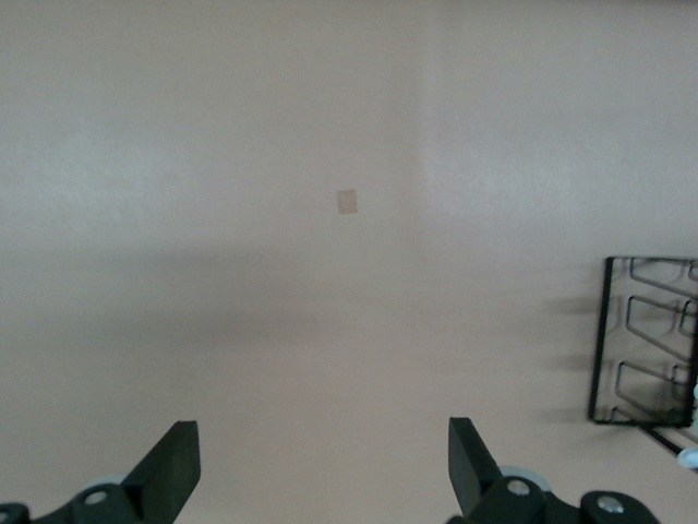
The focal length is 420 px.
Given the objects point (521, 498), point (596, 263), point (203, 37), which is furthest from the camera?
point (596, 263)

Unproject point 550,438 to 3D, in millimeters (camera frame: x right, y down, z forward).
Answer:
(269, 233, 571)

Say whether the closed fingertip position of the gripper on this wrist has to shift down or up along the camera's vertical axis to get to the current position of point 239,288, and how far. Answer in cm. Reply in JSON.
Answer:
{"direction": "up", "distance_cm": 3.4}

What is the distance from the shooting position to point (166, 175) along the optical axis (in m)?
0.53

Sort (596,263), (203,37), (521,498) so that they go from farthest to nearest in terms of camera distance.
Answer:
(596,263)
(203,37)
(521,498)

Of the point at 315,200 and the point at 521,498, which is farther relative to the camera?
the point at 315,200

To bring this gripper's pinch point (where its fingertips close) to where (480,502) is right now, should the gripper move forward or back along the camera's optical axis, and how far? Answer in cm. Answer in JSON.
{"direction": "back", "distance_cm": 6.4}

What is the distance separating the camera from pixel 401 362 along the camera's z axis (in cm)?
55.9

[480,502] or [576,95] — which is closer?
[480,502]

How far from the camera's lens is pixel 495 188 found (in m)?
0.53

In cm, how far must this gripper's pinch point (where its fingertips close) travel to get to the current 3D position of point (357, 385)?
41.1

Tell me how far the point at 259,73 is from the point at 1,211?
1.228 ft

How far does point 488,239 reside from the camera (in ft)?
1.76

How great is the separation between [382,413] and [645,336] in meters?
0.36

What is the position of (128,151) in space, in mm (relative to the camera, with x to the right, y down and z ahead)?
(-281, -144, 525)

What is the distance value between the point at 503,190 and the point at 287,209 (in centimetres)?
27.1

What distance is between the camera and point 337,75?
0.51m

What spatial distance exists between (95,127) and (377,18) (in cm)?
37.2

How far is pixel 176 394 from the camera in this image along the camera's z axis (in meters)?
0.57

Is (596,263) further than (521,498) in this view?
Yes

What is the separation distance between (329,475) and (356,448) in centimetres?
5.5

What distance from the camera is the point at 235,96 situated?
515mm

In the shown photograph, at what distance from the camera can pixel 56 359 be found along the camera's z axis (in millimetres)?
563

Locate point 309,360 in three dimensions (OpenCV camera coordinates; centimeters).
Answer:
(-5.7, 12.4, 56.0)

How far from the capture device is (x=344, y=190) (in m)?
0.53

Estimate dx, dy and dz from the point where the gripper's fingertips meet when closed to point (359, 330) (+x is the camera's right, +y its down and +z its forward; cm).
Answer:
(1.9, 2.1, 38.9)

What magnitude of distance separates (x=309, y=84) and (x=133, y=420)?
50.2cm
